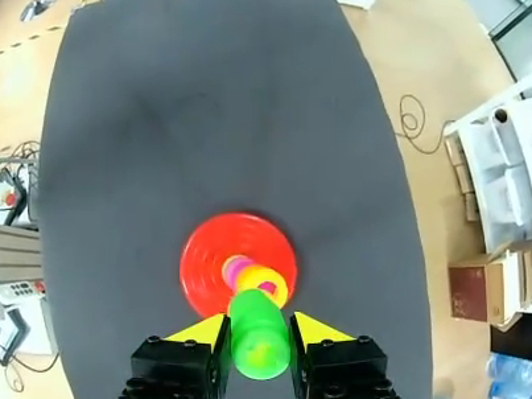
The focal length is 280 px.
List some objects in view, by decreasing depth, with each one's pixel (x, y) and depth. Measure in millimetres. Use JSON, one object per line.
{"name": "cardboard box", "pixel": [453, 145], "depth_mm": 1458}
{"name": "cardboard box", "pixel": [464, 176], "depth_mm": 1438}
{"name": "cardboard box", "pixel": [471, 209], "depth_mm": 1407}
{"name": "white plastic bin", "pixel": [490, 153], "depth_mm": 1306}
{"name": "white plastic bin", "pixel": [502, 200], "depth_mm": 1254}
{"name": "white shelf", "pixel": [495, 234], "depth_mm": 1252}
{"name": "cardboard box", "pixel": [486, 288], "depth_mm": 1046}
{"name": "red plate", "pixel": [222, 237], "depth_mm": 397}

